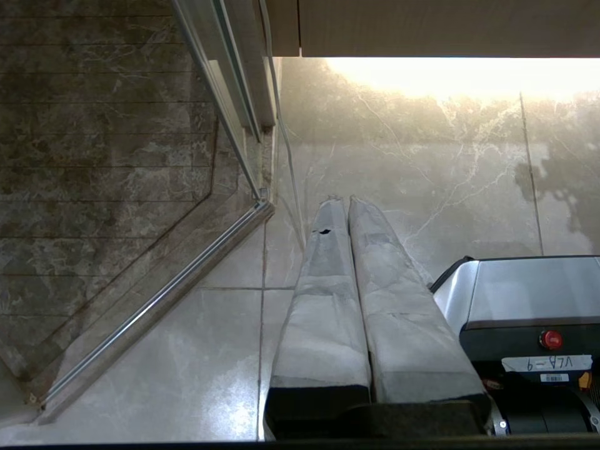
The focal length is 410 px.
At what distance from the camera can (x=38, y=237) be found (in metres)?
0.783

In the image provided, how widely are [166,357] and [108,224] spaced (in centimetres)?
27.9

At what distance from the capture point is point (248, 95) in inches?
26.53

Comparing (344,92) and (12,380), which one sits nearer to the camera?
(12,380)

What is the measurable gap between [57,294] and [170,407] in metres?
0.296

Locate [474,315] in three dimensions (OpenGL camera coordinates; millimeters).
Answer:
(227, -118, -526)

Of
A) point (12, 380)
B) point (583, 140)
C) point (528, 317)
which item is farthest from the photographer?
point (583, 140)

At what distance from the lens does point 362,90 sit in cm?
87.5

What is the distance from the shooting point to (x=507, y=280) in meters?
0.540

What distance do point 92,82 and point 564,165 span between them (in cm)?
99.3

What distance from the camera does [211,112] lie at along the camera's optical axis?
2.615ft

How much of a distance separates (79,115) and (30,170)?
0.487 feet

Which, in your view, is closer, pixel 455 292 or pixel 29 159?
pixel 455 292

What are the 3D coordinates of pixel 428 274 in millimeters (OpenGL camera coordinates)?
(244, -95, -773)

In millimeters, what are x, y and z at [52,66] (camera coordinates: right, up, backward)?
(-535, 342, -888)

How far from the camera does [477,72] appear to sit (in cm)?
86.0

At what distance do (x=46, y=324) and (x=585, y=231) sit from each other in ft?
3.370

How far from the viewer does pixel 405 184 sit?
2.681 ft

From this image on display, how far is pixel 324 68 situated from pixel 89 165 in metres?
0.531

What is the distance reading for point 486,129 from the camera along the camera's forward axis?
83.0cm

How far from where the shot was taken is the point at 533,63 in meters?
0.852

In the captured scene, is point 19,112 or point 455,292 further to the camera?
point 19,112

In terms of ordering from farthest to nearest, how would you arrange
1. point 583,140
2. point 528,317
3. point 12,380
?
point 583,140 → point 12,380 → point 528,317
